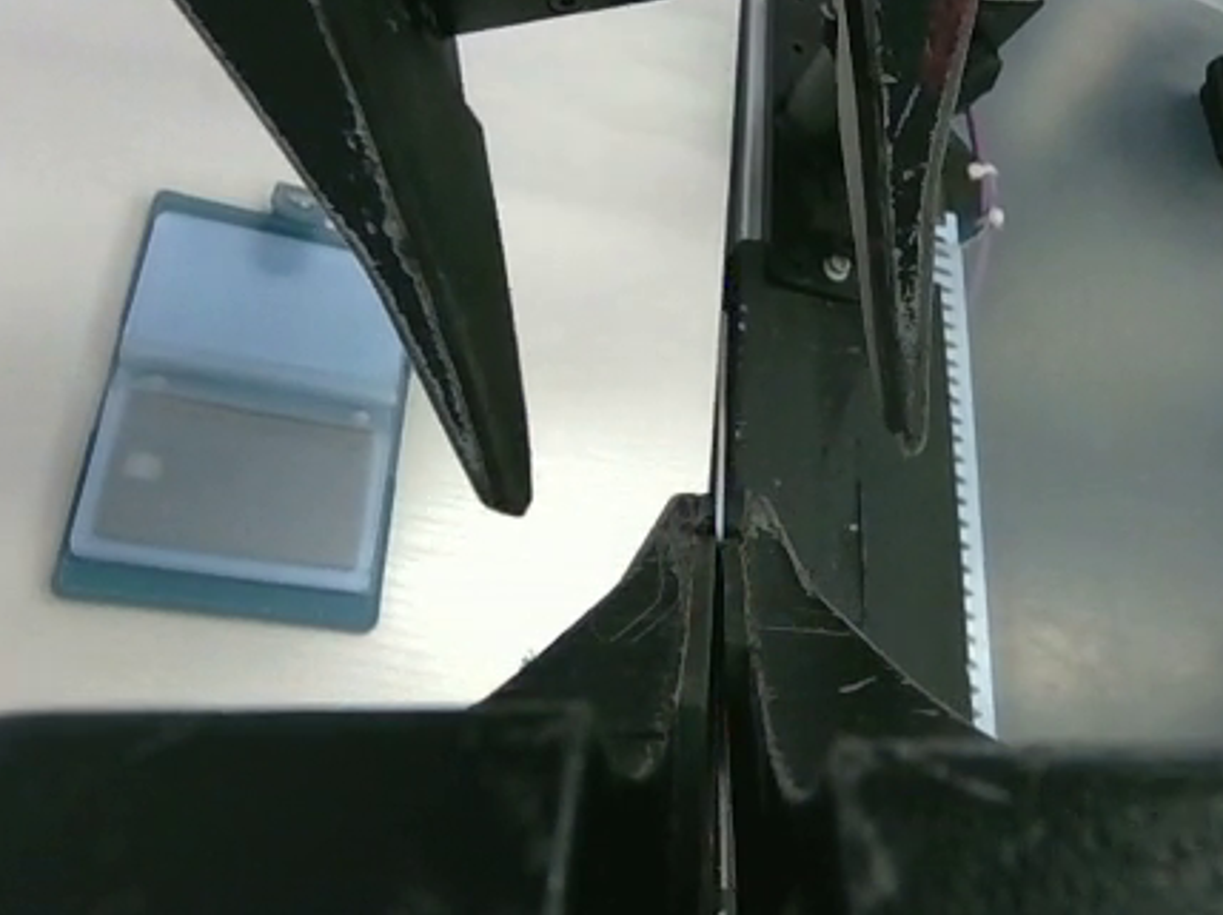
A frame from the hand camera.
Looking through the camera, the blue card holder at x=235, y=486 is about 38.8 cm away.
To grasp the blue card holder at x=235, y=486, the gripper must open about 10.0 cm.
